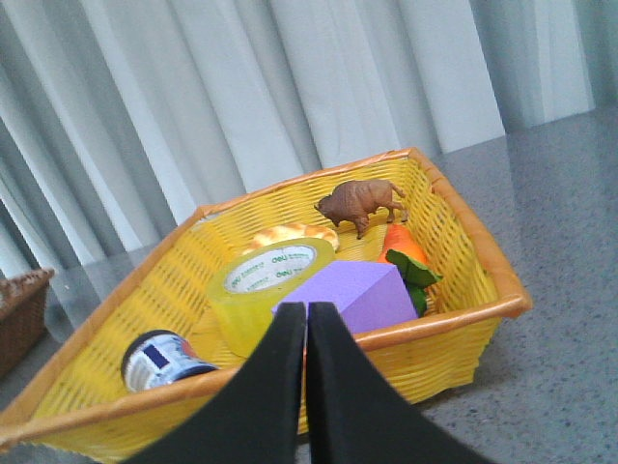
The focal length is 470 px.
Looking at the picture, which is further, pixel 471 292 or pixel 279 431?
pixel 471 292

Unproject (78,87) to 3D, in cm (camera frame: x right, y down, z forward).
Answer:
(-35.4, -20.7, 74.7)

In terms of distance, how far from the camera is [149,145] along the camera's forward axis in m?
0.75

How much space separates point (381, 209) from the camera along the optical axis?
0.52 metres

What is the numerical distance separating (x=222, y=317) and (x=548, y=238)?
0.27 meters

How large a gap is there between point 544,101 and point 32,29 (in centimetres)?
75.1

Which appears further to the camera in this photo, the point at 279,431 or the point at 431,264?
the point at 431,264

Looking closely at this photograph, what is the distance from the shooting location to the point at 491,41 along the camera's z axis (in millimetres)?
685

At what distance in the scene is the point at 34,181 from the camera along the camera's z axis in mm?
803

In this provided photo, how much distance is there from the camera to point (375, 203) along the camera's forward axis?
492 millimetres

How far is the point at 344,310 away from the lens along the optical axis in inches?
9.62

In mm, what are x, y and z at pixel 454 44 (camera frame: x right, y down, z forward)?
(208, -246, 672)

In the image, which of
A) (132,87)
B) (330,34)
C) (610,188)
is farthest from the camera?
(132,87)

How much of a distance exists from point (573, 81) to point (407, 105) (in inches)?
9.10

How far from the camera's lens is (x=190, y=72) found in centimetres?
71.4

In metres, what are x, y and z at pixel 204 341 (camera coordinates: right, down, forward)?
(-0.085, 0.101, 0.400)

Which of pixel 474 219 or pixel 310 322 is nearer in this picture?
pixel 310 322

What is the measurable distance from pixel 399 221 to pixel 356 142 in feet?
0.83

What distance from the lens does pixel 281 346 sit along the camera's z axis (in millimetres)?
91

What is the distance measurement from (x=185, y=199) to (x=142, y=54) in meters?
0.23

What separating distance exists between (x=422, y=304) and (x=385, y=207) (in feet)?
0.72

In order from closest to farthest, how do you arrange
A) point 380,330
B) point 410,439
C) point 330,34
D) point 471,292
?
point 410,439 → point 380,330 → point 471,292 → point 330,34

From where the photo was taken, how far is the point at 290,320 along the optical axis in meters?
0.10
